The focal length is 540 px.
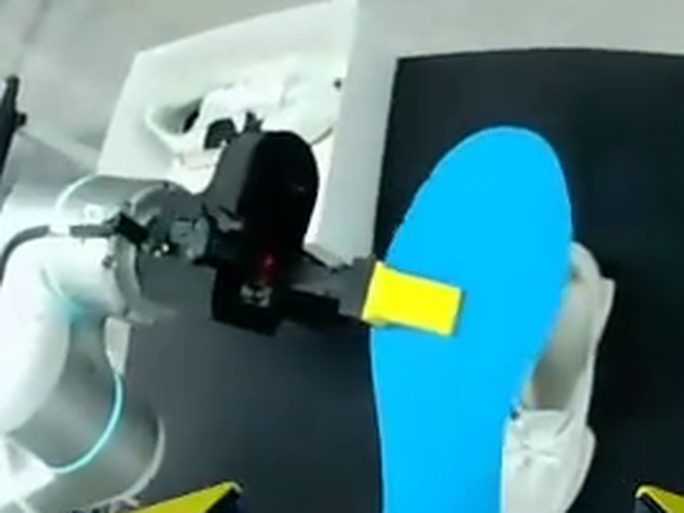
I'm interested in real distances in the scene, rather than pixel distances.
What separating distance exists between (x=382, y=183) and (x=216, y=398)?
1.182 feet

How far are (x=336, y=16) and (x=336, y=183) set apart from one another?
22.1 cm

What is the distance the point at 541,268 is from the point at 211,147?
63.0cm

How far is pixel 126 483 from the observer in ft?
1.120

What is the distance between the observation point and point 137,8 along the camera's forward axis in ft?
8.321

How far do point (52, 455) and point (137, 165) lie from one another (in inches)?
21.67

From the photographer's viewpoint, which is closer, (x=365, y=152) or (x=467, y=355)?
(x=467, y=355)

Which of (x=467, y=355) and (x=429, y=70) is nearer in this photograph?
(x=467, y=355)

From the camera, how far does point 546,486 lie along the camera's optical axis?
1.480ft

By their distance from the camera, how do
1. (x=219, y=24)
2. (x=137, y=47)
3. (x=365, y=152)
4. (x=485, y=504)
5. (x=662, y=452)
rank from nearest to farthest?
(x=485, y=504)
(x=662, y=452)
(x=365, y=152)
(x=219, y=24)
(x=137, y=47)

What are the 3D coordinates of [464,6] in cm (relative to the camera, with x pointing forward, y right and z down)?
(164.2, 37.4, -83.9)

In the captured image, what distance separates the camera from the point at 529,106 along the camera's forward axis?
62.2 cm

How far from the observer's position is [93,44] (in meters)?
2.642

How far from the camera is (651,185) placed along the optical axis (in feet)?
1.752

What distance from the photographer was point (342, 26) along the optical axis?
62.5 cm

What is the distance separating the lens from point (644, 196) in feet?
1.758

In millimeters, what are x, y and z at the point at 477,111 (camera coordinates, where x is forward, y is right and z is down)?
(650, 164, -184)

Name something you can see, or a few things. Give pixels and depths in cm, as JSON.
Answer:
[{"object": "insole", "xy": [454, 368], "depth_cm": 21.8}]
